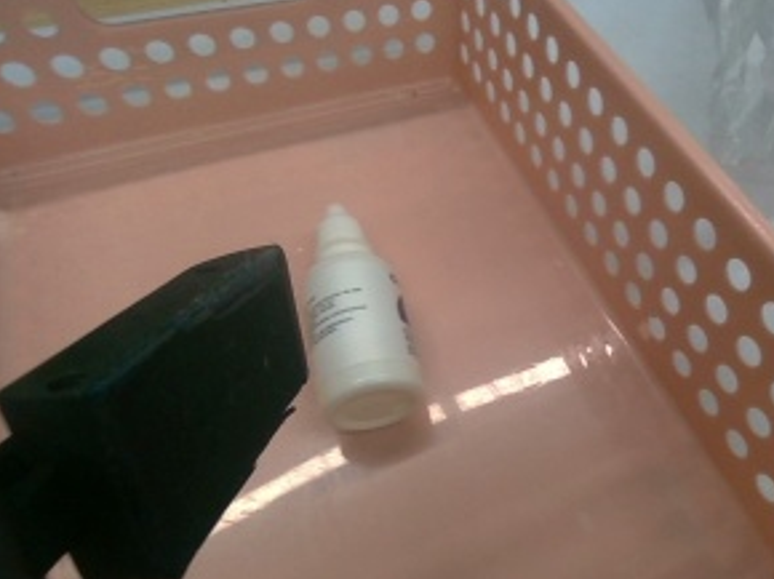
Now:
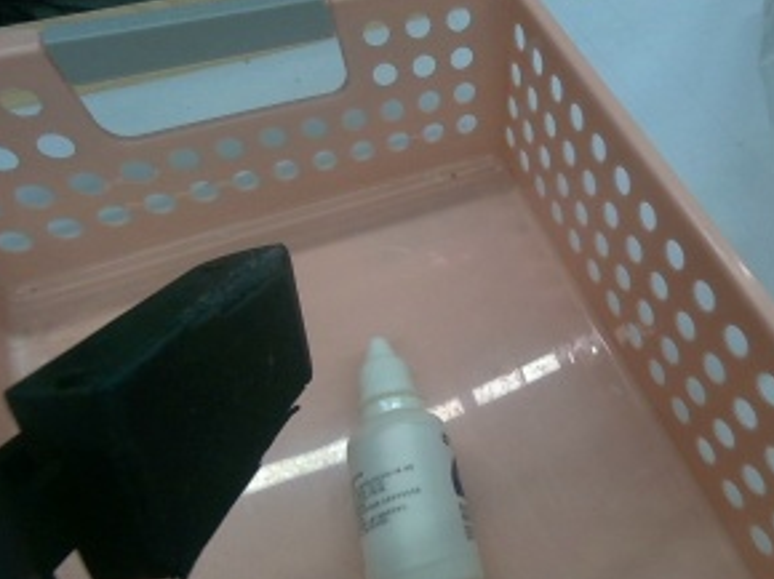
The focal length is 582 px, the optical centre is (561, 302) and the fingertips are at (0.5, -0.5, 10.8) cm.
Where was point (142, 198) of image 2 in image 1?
[120, 90]
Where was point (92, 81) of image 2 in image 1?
out of view
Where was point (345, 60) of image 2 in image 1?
out of view
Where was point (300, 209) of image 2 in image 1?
[268, 116]
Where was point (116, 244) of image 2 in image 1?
[94, 134]
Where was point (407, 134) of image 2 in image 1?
[369, 48]
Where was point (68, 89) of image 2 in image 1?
out of view
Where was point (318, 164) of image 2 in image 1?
[287, 71]
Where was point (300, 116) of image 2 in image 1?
[268, 17]
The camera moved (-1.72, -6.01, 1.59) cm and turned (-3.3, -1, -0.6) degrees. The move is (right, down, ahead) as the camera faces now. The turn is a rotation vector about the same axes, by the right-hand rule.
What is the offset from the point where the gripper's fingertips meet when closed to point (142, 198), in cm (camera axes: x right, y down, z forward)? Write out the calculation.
Match in image 1: (120, 90)
Lens distortion: small
Corrected for the turn = (120, 90) rotated by (3.3, 1, 0.6) degrees = (128, 50)
Parallax in y = 50 - 198 = -148 px
Pixels from centre = 50 - 302 = -252 px
Depth = (focal length * move down - pixels from centre * move ahead) / parallax = (582 * (-6.01) - (-252) * 1.59) / (-148) = (-3497.82 - (-400.68)) / (-148) = -3097.14 / (-148) = 20.9 cm
Right of the camera: about -15.2 cm
Down from the camera: about -3.8 cm
From the fingertips = (right, down, depth) - fingertips = (-15.2, -3.8, 20.9) - (0.5, -0.5, 10.8) = (-15.7, -3.3, 10.1) cm
Between the fingers? no
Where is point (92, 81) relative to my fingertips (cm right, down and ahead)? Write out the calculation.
Match in image 1: out of view, so can't triangulate
Depth by eye: about 17.4 cm
Right of the camera: about -14.2 cm
Down from the camera: about -6.7 cm
From the fingertips = (right, down, depth) - fingertips = (-14.2, -6.7, 17.4) - (0.5, -0.5, 10.8) = (-14.7, -6.2, 6.6) cm
Between the fingers? no
